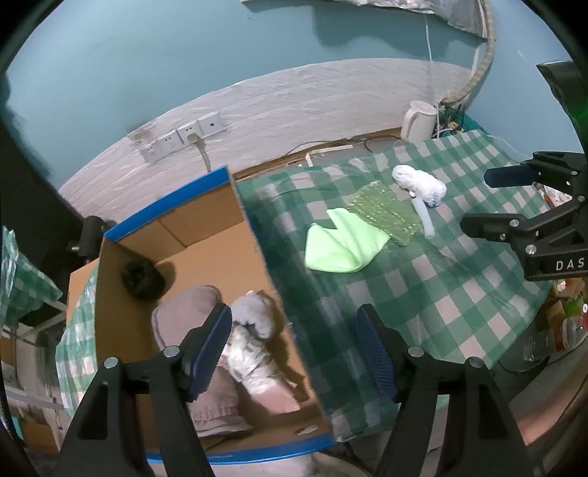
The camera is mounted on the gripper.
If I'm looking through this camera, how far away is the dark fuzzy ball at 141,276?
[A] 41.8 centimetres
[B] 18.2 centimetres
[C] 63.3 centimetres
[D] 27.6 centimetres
[D]
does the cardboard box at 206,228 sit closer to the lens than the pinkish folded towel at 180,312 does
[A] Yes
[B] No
[B]
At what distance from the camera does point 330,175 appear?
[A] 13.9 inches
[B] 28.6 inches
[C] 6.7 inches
[A]
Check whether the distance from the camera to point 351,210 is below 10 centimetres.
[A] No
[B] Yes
[A]
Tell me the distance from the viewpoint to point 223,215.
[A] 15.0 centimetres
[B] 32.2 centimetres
[B]
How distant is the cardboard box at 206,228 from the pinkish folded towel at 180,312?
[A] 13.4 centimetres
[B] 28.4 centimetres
[A]
